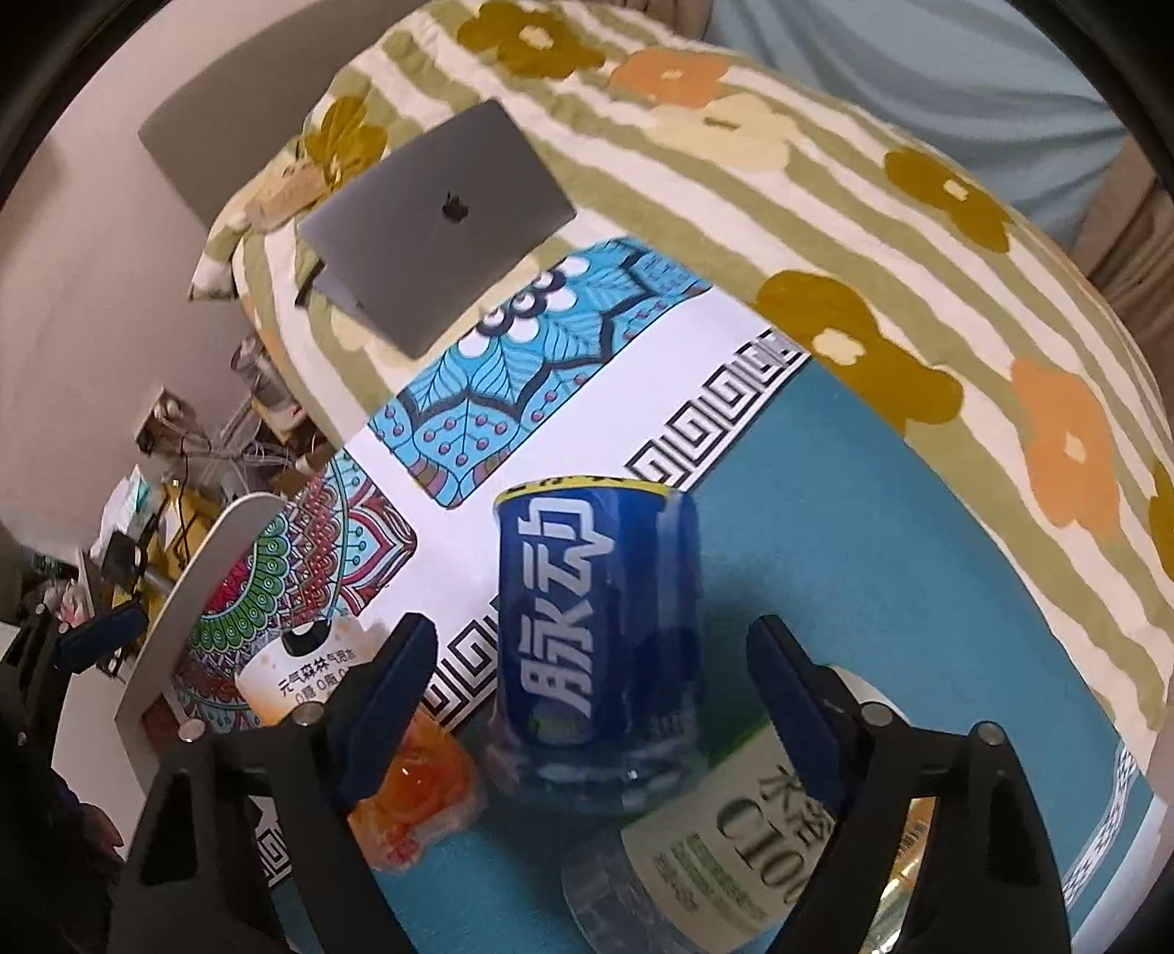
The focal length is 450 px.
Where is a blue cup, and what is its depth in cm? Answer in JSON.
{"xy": [599, 646], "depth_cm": 9.9}
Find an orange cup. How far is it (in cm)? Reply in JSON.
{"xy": [412, 800], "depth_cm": 9.9}
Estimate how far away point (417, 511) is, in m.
0.18
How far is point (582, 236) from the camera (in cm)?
48.1
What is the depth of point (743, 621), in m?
0.15
